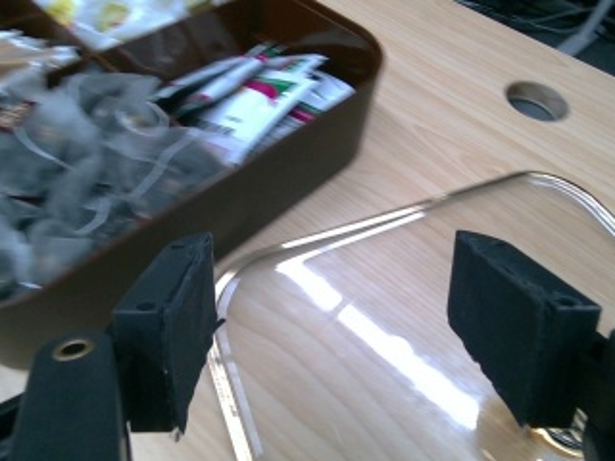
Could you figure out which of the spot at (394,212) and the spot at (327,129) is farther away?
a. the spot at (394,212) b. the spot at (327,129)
a. the spot at (394,212)
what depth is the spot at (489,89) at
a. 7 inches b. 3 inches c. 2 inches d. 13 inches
d. 13 inches
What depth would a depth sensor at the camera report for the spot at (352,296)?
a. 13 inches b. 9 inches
b. 9 inches
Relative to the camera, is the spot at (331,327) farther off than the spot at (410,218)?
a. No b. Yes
a. No
